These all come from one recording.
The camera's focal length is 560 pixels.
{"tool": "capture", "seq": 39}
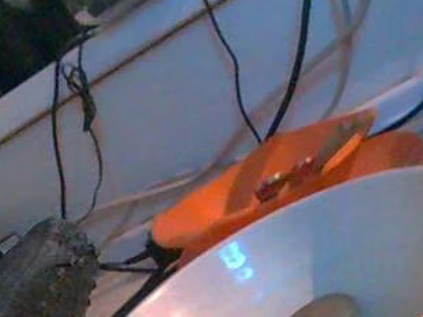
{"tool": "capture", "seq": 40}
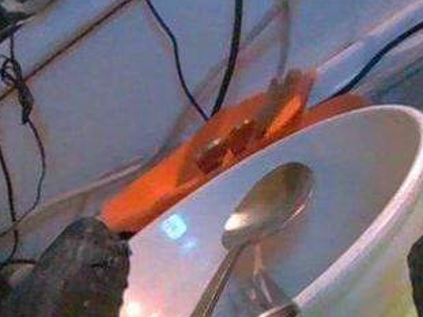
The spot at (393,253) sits 12.0 cm from the camera.
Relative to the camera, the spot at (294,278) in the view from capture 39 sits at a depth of 25.3 cm.
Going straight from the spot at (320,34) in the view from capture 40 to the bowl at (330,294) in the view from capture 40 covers 45.4 cm.
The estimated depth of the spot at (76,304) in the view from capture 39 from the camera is 8.9 cm.
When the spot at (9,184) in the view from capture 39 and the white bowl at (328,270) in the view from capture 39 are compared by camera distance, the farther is the spot at (9,184) in the view from capture 39.
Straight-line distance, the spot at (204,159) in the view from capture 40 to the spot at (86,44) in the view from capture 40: 24.8 cm.
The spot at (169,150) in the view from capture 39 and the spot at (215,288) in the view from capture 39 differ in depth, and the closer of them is the spot at (215,288) in the view from capture 39.
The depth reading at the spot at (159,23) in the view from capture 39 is 54.2 cm.
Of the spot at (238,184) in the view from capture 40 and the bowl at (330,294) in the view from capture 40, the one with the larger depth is the spot at (238,184) in the view from capture 40.
